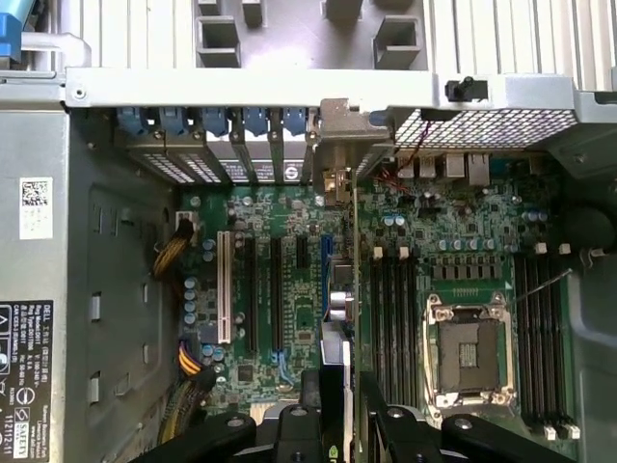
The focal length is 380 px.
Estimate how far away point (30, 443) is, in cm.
15.1
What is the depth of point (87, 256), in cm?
17.2
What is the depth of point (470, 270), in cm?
31.0
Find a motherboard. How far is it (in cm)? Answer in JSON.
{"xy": [453, 337], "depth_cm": 31.0}
